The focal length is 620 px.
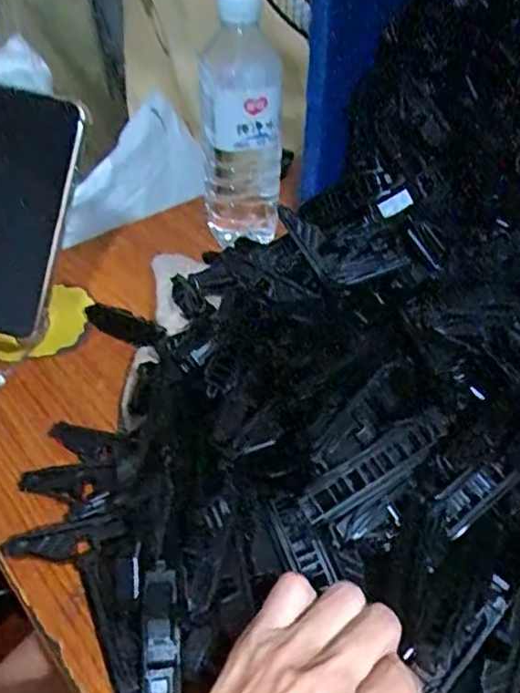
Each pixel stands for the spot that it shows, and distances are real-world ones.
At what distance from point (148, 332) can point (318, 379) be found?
7.25 inches

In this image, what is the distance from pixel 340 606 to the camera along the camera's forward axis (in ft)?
0.854

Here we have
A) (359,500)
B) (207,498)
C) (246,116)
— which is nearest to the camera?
(359,500)

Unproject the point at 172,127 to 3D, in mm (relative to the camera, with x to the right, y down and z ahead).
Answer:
(-126, -318, 892)

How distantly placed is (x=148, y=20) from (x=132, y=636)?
1.128m

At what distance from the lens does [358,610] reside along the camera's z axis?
0.260 meters

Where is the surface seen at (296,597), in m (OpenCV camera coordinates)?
(0.016, 0.106, 0.262)

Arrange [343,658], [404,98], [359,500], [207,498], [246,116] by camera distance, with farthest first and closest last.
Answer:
[246,116] → [404,98] → [207,498] → [359,500] → [343,658]

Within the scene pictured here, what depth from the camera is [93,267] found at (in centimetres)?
54.0

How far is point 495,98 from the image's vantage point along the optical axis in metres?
0.414

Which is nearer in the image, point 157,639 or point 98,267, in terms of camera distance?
point 157,639

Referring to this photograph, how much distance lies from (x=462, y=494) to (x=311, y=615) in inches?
3.81

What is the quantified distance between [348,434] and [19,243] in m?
0.395

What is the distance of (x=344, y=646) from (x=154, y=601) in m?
0.102

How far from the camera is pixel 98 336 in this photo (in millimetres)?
478

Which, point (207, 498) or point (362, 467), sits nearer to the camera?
point (362, 467)

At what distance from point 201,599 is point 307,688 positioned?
8.6 centimetres

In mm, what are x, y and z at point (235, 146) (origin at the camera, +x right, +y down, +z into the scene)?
(-20, -165, 508)

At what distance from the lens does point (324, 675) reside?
233 millimetres

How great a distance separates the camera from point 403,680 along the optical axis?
246mm

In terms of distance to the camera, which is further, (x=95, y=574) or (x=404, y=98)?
(x=404, y=98)

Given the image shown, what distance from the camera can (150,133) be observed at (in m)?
0.858

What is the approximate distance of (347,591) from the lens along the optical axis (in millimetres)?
265
